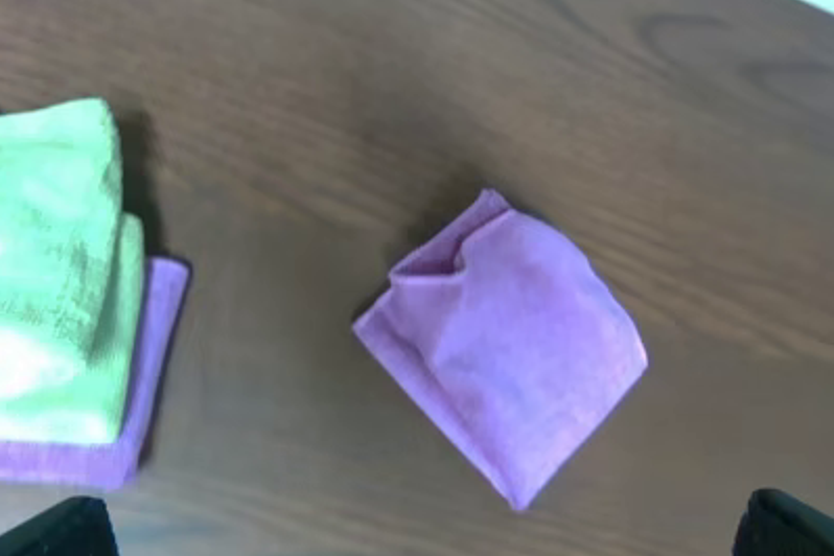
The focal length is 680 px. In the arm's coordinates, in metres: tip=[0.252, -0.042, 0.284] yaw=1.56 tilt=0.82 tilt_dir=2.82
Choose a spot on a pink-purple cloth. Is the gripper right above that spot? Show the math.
Pink-purple cloth: pixel (99, 465)
Where the gripper would land: (236, 507)
Error right in the image: about -0.068 m
Error up in the image: about 0.018 m
Image right, in the arm's axes = (cos(yaw), sin(yaw)) = (cos(1.56), sin(1.56)) = (0.011, 1.000)
Image up, in the arm's axes = (-sin(yaw), cos(yaw)) = (-1.000, 0.011)
Move = error right * image right + error up * image up = -0.068 * (0.011, 1.000) + 0.018 * (-1.000, 0.011) = (-0.019, -0.068) m
Target = tip + move = (0.252, -0.042) + (-0.019, -0.068) = (0.233, -0.110) m
Distance to move = sqrt((-0.019)^2 + (-0.068)^2) = 0.071 m
Lined up (within 0.02 m)? 0.071 >= 0.02, so no
